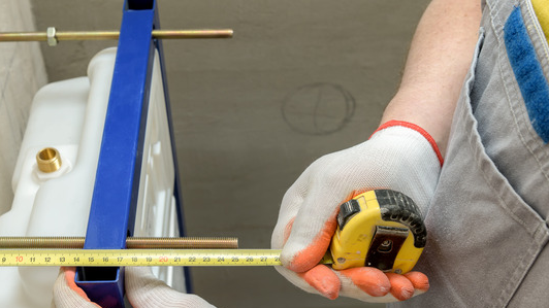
**Question:** Need the farther of point (122, 111) and the yellow tape measure from the camera.
**Answer:** Point (122, 111), it's more distant.

**Question:** How far apart are the white knit glove at (340, 183) and the threaded rod at (66, 242) in real space, point to point in millimeters?
**Answer:** ~204 millimetres

**Question:** distance from camera to the threaded rod at (66, 242) in millimeters?
**Answer:** I'd estimate 530 millimetres.

**Question:** Find the real distance, not the image one, between point (112, 193) and the yellow tape measure at (78, 259). Measure in millimeters.
**Answer:** I get 56 millimetres.

**Question:** Work out how far the white knit glove at (340, 183) is from the camera's viewpoint. Measure in millimeters.
**Answer:** Estimated at 580 millimetres.

**Question:** how far apart point (478, 113) and point (378, 171)
Measure in millimeters.
**Answer:** That's roughly 82 millimetres.

**Question:** What's the depth of point (478, 113) in this frame in millimeters?
**Answer:** It's roughly 542 millimetres from the lens.

